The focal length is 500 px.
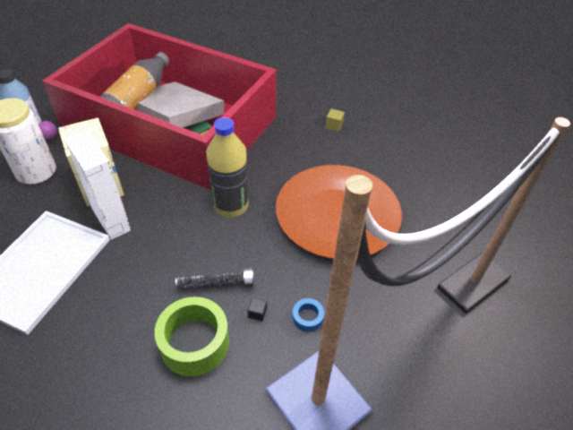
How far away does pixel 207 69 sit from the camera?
42.79 inches

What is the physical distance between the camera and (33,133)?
88.5cm

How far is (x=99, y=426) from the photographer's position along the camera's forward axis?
661 mm

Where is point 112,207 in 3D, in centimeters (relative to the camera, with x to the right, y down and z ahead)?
(-28.8, -1.3, 82.2)

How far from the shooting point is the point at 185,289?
0.804 metres

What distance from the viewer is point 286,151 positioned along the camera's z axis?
103.1 cm

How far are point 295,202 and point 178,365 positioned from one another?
37.1 centimetres

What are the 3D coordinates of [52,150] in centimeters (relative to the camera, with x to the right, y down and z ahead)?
(-47.8, -13.1, 101.5)

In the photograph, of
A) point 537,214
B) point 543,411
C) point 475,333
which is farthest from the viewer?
point 537,214

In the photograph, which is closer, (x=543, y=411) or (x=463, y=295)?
(x=543, y=411)

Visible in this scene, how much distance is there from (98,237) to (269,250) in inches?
11.84

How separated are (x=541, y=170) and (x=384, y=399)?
1.209 ft

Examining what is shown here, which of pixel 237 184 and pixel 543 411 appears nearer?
pixel 543 411

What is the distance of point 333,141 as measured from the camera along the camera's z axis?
3.468 ft

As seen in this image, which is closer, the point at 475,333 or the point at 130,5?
the point at 475,333

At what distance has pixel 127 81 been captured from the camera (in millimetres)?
984

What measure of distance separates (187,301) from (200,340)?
0.064 m

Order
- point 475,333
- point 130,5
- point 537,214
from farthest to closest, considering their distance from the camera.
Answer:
point 130,5 → point 537,214 → point 475,333

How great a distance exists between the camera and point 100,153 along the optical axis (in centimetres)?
76.7

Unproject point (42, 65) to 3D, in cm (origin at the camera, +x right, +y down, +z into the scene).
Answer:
(-59.7, -36.5, 121.7)

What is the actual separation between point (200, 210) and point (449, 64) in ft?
2.527

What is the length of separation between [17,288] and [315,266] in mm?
483

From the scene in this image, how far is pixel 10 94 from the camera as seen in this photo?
964mm
